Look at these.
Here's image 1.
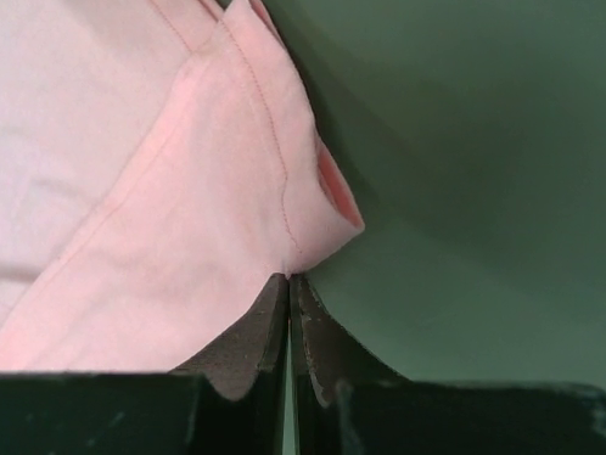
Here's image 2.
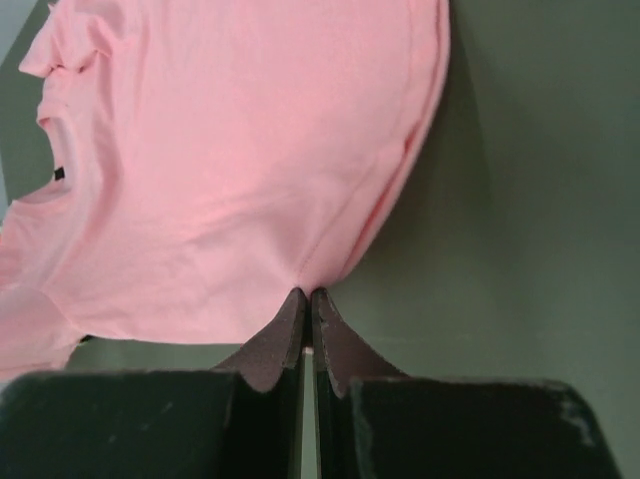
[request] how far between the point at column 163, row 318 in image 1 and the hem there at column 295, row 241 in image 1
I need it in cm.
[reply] 10.1 centimetres
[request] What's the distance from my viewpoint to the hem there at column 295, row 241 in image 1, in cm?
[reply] 17.2 centimetres
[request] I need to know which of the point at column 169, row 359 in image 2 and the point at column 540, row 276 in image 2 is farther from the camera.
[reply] the point at column 169, row 359 in image 2
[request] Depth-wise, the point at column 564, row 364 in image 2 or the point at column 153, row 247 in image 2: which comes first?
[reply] the point at column 564, row 364 in image 2
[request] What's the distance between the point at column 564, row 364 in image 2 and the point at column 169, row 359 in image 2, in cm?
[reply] 36.2 centimetres
